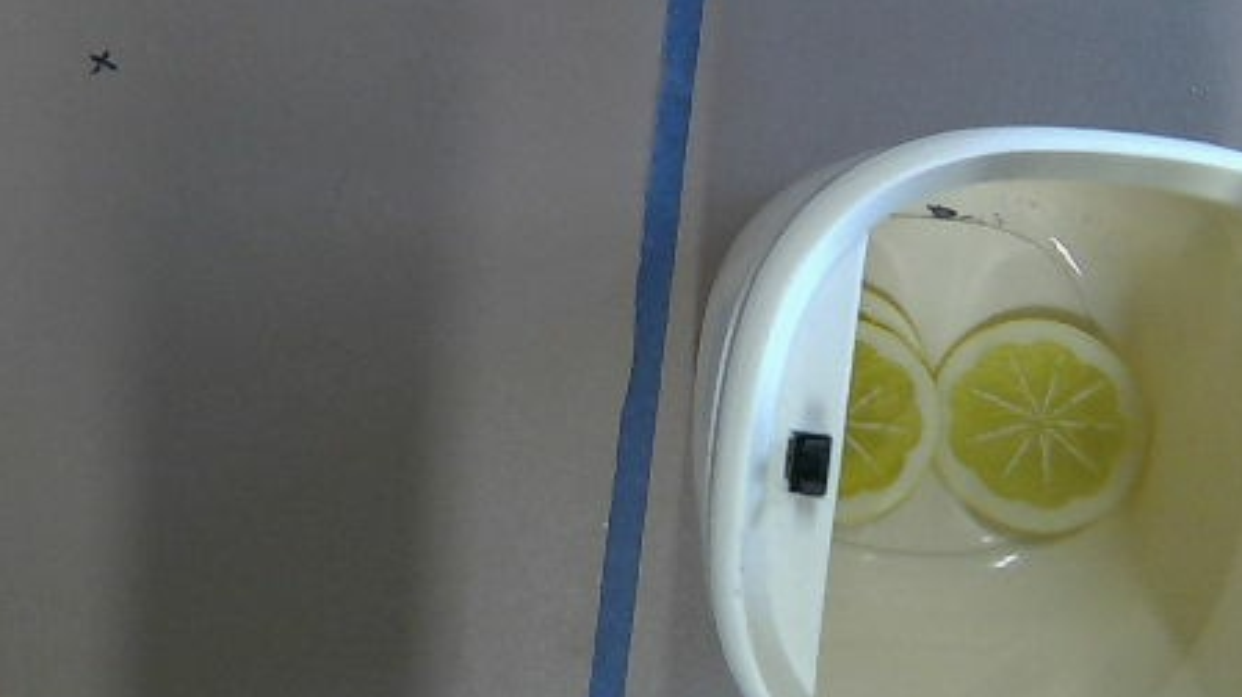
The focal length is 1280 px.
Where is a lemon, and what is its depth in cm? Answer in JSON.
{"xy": [1044, 443], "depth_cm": 36.1}
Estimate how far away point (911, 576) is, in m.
0.37
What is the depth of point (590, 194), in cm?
36.8
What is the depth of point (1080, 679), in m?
0.32
